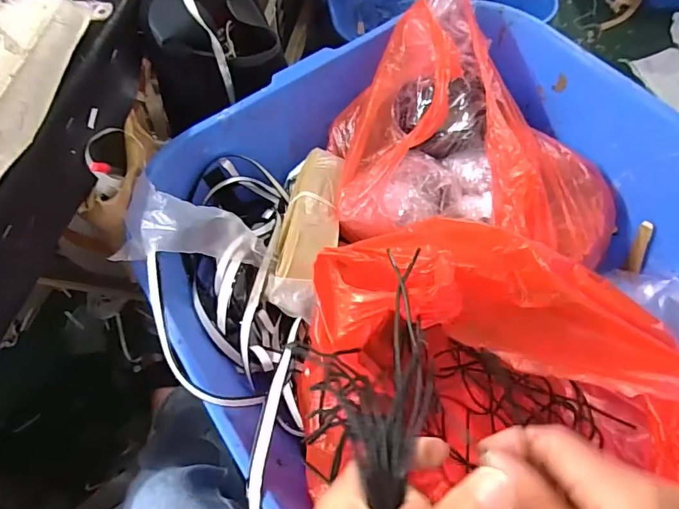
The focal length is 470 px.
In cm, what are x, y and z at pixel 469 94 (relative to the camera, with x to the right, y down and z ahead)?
(13.8, -17.1, 51.4)

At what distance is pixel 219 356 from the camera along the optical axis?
414mm

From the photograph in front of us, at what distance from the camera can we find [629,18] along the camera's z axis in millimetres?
1436

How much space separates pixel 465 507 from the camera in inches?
7.51

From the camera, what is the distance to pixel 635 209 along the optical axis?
0.538m

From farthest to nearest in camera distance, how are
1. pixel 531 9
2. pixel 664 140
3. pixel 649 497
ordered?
pixel 531 9 > pixel 664 140 > pixel 649 497

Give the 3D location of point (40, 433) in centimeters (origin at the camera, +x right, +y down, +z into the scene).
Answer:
(-57.2, 34.2, 88.2)

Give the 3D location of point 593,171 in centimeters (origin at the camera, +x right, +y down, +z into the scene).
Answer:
(27.8, -9.1, 53.6)

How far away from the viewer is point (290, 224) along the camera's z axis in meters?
0.476

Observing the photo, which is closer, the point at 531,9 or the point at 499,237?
the point at 499,237

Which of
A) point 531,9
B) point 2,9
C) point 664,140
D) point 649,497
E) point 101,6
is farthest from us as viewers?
point 531,9

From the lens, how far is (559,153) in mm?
522

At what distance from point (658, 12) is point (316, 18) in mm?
994

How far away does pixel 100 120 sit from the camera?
0.414 m

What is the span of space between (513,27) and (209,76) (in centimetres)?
35.9

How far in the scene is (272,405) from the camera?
36.6 cm

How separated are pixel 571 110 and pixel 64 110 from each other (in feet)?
1.709

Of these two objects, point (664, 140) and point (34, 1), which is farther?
point (664, 140)

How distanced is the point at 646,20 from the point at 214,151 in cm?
148.4

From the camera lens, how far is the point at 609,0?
1.510 meters

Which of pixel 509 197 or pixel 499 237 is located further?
pixel 509 197

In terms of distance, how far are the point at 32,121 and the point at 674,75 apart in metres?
1.636

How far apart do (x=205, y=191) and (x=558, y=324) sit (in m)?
0.383
